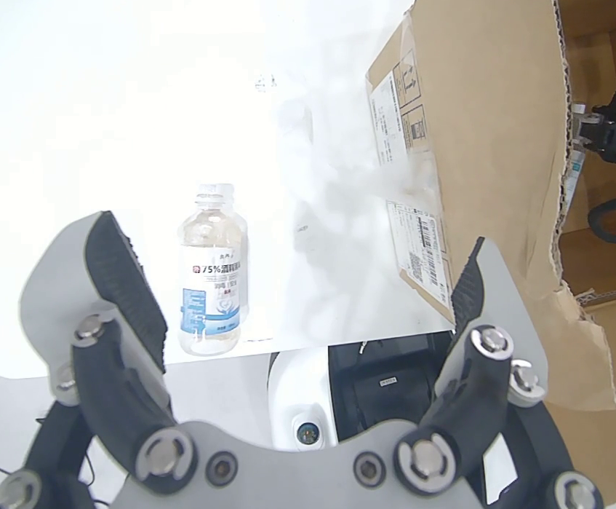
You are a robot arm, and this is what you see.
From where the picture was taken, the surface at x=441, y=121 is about 20.9 cm away.
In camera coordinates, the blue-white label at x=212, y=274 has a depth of 31.7 cm.
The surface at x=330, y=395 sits 74.9 cm from the camera.
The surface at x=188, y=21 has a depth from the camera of 34.8 cm.
